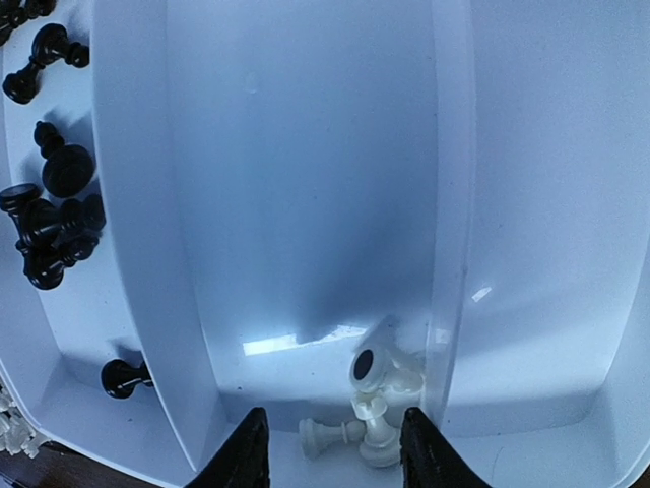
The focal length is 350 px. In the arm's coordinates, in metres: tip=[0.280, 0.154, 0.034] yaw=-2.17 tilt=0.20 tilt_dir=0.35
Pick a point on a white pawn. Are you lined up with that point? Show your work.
White pawn: at (317, 436)
Where the gripper would land: (345, 380)
Offset right in the picture ≈ -0.010 m
Offset up in the picture ≈ -0.025 m
Picture right, in the arm's axes = (cos(yaw), sin(yaw)) = (cos(-2.17), sin(-2.17)) = (-0.564, -0.826)
Picture up, in the arm's axes = (-sin(yaw), cos(yaw)) = (0.826, -0.564)
Move = offset right * picture right + offset up * picture up = -0.010 * (-0.564, -0.826) + (-0.025) * (0.826, -0.564) = (-0.015, 0.022) m
Goal = tip + move = (0.280, 0.154) + (-0.015, 0.022) = (0.265, 0.176) m
Distance to move = sqrt((-0.015)^2 + 0.022^2) = 0.027 m
Lined up (within 0.02 m)? 0.027 >= 0.02, so no
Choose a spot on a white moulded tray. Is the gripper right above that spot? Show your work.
White moulded tray: at (308, 158)
Where the gripper would land: (345, 380)
Offset right in the picture ≈ -0.009 m
Offset up in the picture ≈ 0.074 m
Picture right, in the arm's axes = (cos(yaw), sin(yaw)) = (cos(-2.17), sin(-2.17)) = (-0.564, -0.826)
Picture up, in the arm's axes = (-sin(yaw), cos(yaw)) = (0.826, -0.564)
Move = offset right * picture right + offset up * picture up = -0.009 * (-0.564, -0.826) + 0.074 * (0.826, -0.564) = (0.066, -0.034) m
Goal = tip + move = (0.280, 0.154) + (0.066, -0.034) = (0.346, 0.120) m
Distance to move = sqrt(0.066^2 + (-0.034)^2) = 0.074 m
Lined up (within 0.02 m)? 0.074 >= 0.02, so no
